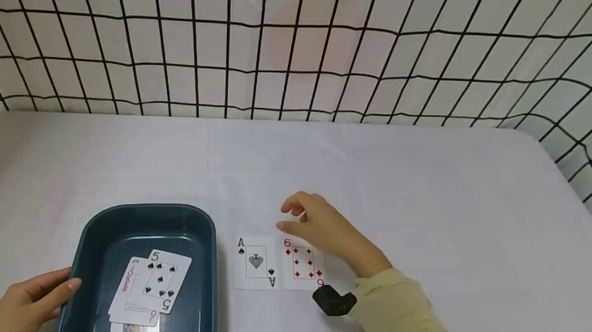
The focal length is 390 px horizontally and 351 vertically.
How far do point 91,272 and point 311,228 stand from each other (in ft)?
0.928

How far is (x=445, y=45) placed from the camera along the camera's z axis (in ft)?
2.140

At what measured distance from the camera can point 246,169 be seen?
64.6 centimetres

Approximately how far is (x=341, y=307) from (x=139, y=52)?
513 mm

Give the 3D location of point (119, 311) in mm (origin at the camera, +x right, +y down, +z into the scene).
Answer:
(-210, 194, 434)

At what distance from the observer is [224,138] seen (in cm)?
68.3

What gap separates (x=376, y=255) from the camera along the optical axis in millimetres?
448

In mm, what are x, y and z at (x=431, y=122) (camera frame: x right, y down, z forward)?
(251, -90, 792)

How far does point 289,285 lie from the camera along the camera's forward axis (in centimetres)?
50.5

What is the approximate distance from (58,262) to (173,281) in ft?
0.520

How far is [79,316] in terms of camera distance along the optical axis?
41.3cm

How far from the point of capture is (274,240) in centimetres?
55.2

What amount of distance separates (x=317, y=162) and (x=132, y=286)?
1.202 ft

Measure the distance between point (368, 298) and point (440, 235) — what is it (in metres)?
0.240

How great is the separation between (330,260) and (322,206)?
0.101 metres

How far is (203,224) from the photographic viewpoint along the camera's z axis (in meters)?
0.479

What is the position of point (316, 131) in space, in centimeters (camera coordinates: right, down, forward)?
(3.5, -7.0, 73.2)

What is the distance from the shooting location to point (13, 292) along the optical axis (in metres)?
0.353
